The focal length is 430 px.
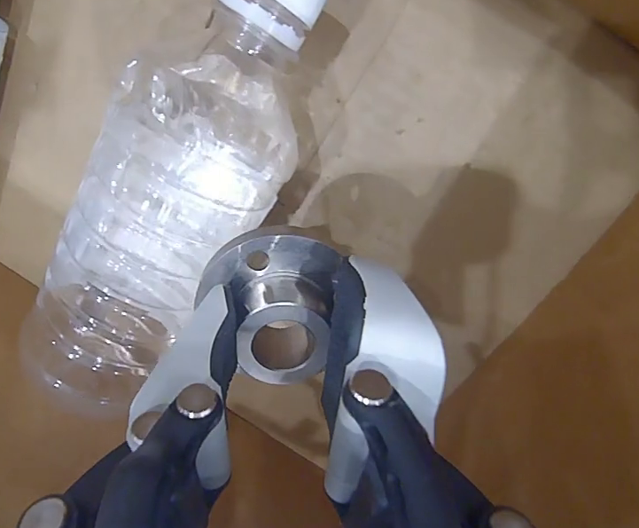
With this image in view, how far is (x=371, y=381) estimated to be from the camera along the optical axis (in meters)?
0.086

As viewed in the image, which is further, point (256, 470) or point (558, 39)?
point (256, 470)

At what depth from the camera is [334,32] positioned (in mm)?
164

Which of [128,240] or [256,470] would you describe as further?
[256,470]

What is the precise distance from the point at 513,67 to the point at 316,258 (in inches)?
4.08

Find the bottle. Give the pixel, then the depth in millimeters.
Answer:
(170,198), 143 millimeters

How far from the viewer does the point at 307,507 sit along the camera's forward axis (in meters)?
0.198

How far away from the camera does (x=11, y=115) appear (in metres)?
0.191

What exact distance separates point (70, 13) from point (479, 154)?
0.176 m

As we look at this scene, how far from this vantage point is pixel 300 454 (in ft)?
0.734

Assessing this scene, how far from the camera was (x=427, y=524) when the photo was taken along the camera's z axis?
63 millimetres

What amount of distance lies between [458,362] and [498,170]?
8.4 cm

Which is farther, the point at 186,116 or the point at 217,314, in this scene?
the point at 186,116

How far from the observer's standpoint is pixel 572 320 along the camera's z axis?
0.158m

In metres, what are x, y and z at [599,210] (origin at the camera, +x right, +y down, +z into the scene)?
(0.106, -0.020, 0.168)

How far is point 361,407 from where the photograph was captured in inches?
3.24

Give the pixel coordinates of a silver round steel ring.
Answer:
[269,259]

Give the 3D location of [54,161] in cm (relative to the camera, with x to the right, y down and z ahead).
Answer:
(-12.7, -4.8, 19.6)

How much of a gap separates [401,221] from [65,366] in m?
0.152
